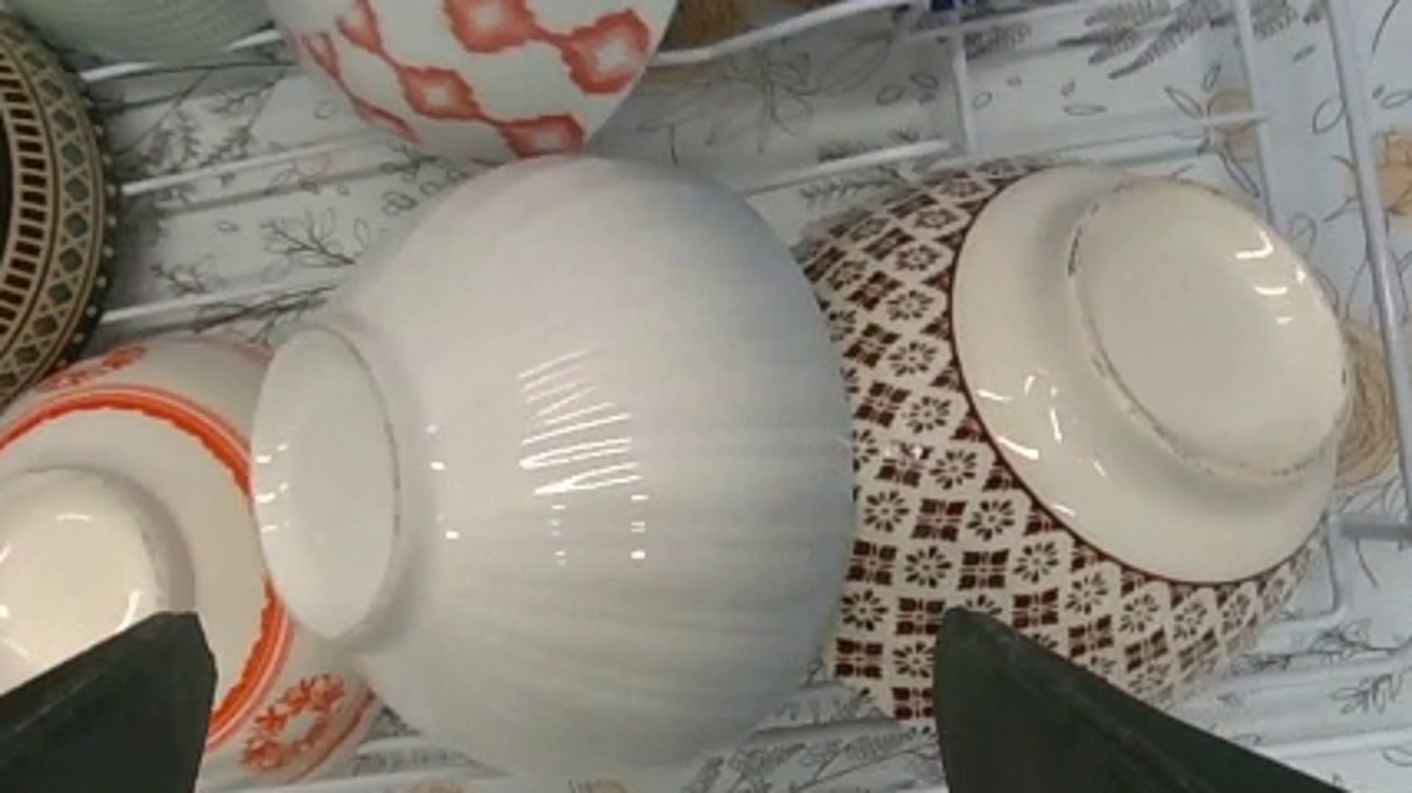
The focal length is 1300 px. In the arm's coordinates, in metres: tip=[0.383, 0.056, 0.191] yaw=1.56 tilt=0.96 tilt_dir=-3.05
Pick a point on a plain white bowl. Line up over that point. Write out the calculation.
Plain white bowl: at (553, 444)
Where the gripper would land: (617, 630)
Error right in the image ≈ -0.008 m
Error up in the image ≈ 0.027 m
Image right, in the arm's axes = (cos(yaw), sin(yaw)) = (cos(1.56), sin(1.56)) = (0.011, 1.000)
Image up, in the arm's axes = (-sin(yaw), cos(yaw)) = (-1.000, 0.011)
Move = error right * image right + error up * image up = -0.008 * (0.011, 1.000) + 0.027 * (-1.000, 0.011) = (-0.027, -0.008) m
Target = tip + move = (0.383, 0.056) + (-0.027, -0.008) = (0.356, 0.048) m
Distance to move = sqrt((-0.027)^2 + (-0.008)^2) = 0.028 m
Lined up before the move (within 0.02 m)? 0.028 >= 0.02, so no
